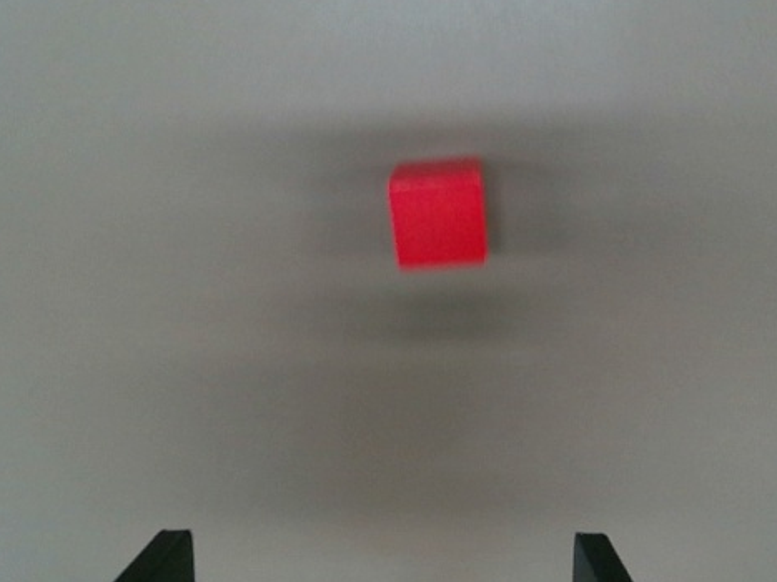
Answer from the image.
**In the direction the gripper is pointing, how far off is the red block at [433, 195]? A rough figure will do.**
18 cm.

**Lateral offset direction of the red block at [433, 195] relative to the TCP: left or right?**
Right.

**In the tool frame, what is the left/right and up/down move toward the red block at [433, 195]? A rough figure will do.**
1 cm to the right; 10 cm up.

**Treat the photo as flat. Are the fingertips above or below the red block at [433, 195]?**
Below.

